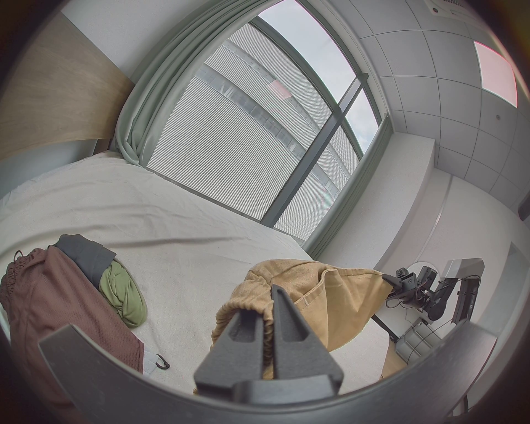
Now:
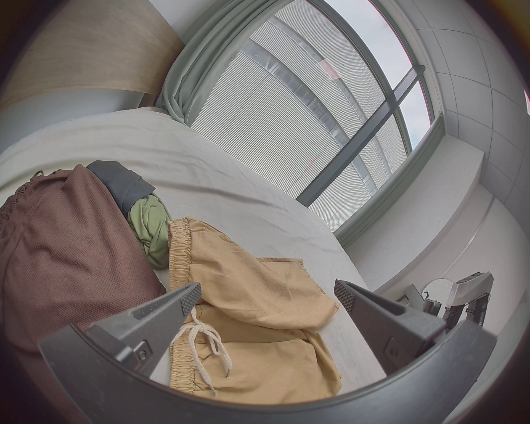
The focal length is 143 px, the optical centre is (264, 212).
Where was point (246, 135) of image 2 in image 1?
[203, 166]
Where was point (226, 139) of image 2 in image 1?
[184, 172]
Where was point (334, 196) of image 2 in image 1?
[299, 208]
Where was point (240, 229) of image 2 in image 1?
[201, 273]
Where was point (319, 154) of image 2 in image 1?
[278, 171]
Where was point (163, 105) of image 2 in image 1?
[117, 148]
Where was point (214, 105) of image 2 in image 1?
[168, 141]
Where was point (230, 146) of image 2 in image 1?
[189, 179]
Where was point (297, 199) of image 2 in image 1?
[263, 218]
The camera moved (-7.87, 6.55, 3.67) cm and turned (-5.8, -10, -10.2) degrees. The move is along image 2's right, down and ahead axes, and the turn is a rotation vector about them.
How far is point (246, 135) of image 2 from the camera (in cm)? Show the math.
Same point in image 1: (203, 166)
Lens distortion: too large to triangulate
Depth ≈ 106.7 cm
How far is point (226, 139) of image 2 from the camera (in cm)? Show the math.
Same point in image 1: (184, 172)
Lens distortion: too large to triangulate
Depth ≈ 104.9 cm
